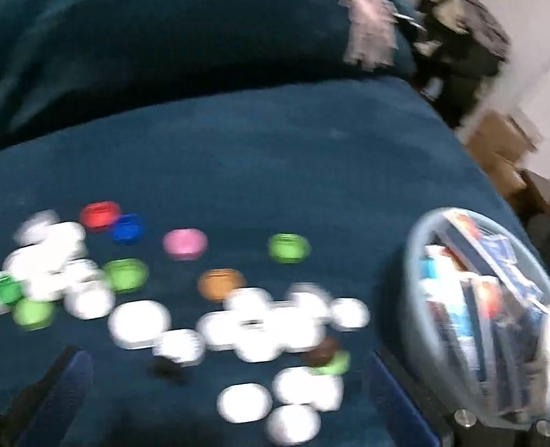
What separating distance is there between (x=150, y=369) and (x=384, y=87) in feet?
2.528

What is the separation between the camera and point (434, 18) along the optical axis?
4.209ft

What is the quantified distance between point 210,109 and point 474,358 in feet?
1.533

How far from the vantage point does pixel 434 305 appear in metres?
0.241

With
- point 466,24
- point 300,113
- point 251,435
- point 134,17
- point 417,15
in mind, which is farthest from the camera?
point 466,24

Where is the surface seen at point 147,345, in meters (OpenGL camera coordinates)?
(-0.100, -0.097, -0.233)

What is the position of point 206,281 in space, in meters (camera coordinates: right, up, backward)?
(-0.060, -0.051, -0.282)

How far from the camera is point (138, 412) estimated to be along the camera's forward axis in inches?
7.83

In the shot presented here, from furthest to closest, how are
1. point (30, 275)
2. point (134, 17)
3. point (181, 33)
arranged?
point (181, 33)
point (134, 17)
point (30, 275)

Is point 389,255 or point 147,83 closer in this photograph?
point 389,255

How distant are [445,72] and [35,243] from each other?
1.733 m

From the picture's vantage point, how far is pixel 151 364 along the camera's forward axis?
22.7cm

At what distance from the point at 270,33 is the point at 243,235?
0.358 m

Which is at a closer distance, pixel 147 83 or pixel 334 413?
pixel 334 413

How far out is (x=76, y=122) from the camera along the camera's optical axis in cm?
39.5

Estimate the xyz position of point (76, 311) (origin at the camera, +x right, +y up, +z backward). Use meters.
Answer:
(-0.160, -0.069, -0.224)

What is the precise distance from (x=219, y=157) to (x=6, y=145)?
1.030 ft

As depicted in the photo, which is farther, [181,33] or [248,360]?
[181,33]

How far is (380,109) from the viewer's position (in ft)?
2.095

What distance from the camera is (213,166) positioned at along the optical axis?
1.302 ft

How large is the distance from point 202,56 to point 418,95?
2.010ft

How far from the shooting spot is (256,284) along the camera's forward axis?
11.85 inches

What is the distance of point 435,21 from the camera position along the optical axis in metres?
1.284
